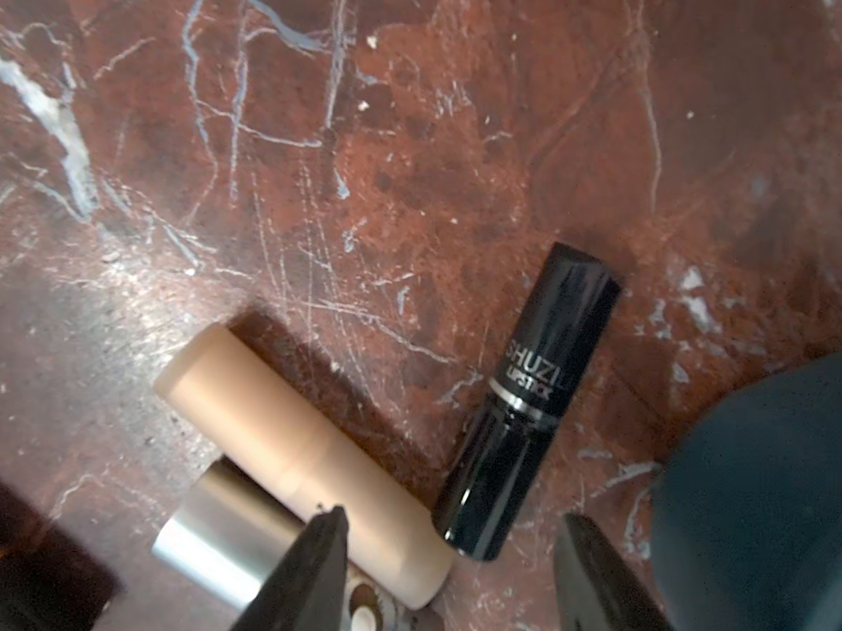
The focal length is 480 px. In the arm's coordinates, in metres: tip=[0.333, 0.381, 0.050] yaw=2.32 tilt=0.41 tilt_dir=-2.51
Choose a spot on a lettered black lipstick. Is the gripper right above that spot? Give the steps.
Lettered black lipstick: at (527, 400)
Spot straight below the gripper: (442, 445)
Gap right in the picture: about 0.019 m
Gap up in the picture: about 0.018 m
Picture right, in the arm's axes = (cos(yaw), sin(yaw)) = (cos(2.32), sin(2.32)) = (-0.681, 0.732)
Picture up, in the arm's axes = (-sin(yaw), cos(yaw)) = (-0.732, -0.681)
Move = gap right * picture right + gap up * picture up = 0.019 * (-0.681, 0.732) + 0.018 * (-0.732, -0.681) = (-0.026, 0.002) m
Goal = tip + move = (0.333, 0.381) + (-0.026, 0.002) = (0.307, 0.383) m
Length of the move = sqrt((-0.026)^2 + 0.002^2) = 0.026 m
Lined up (within 0.02 m)? 0.026 >= 0.02, so no
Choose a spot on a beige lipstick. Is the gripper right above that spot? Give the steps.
Beige lipstick: at (297, 459)
Spot straight below the gripper: (442, 445)
Gap right in the picture: about -0.037 m
Gap up in the picture: about 0.003 m
Picture right, in the arm's axes = (cos(yaw), sin(yaw)) = (cos(2.32), sin(2.32)) = (-0.681, 0.732)
Picture up, in the arm's axes = (-sin(yaw), cos(yaw)) = (-0.732, -0.681)
Move = gap right * picture right + gap up * picture up = -0.037 * (-0.681, 0.732) + 0.003 * (-0.732, -0.681) = (0.023, -0.029) m
Goal = tip + move = (0.333, 0.381) + (0.023, -0.029) = (0.356, 0.352) m
Length of the move = sqrt(0.023^2 + (-0.029)^2) = 0.037 m
Lined up (within 0.02 m)? 0.037 >= 0.02, so no
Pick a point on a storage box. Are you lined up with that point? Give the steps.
Storage box: at (813, 459)
Spot straight below the gripper: (442, 445)
Gap right in the picture: about 0.070 m
Gap up in the picture: about 0.015 m (measured parallel to the ground, though from here the point appears below the landing spot)
Picture right, in the arm's axes = (cos(yaw), sin(yaw)) = (cos(2.32), sin(2.32)) = (-0.681, 0.732)
Picture up, in the arm's axes = (-sin(yaw), cos(yaw)) = (-0.732, -0.681)
Move = gap right * picture right + gap up * picture up = 0.070 * (-0.681, 0.732) + 0.015 * (-0.732, -0.681) = (-0.059, 0.041) m
Goal = tip + move = (0.333, 0.381) + (-0.059, 0.041) = (0.274, 0.422) m
Length of the move = sqrt((-0.059)^2 + 0.041^2) = 0.072 m
Lined up (within 0.02 m)? 0.072 >= 0.02, so no
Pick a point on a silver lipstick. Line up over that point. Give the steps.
Silver lipstick: at (224, 541)
Spot straight below the gripper: (442, 445)
Gap right in the picture: about -0.054 m
Gap up in the picture: about -0.014 m
Picture right, in the arm's axes = (cos(yaw), sin(yaw)) = (cos(2.32), sin(2.32)) = (-0.681, 0.732)
Picture up, in the arm's axes = (-sin(yaw), cos(yaw)) = (-0.732, -0.681)
Move = gap right * picture right + gap up * picture up = -0.054 * (-0.681, 0.732) + (-0.014) * (-0.732, -0.681) = (0.047, -0.030) m
Goal = tip + move = (0.333, 0.381) + (0.047, -0.030) = (0.380, 0.351) m
Length of the move = sqrt(0.047^2 + (-0.030)^2) = 0.056 m
Lined up before moving (within 0.02 m)? 0.056 >= 0.02, so no
